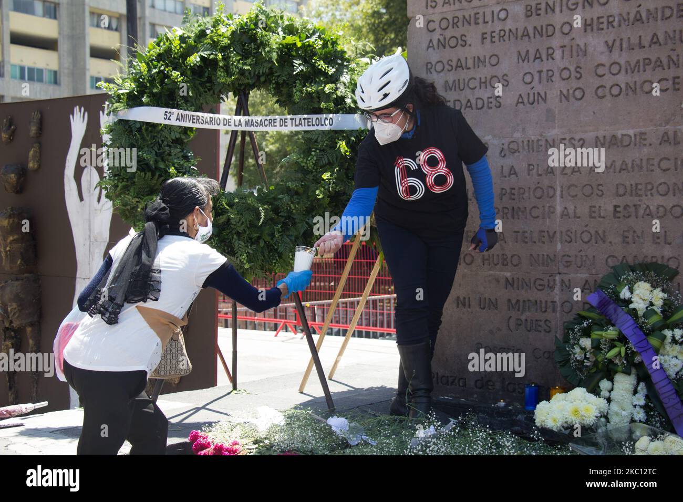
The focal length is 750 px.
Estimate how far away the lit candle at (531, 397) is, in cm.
519.9
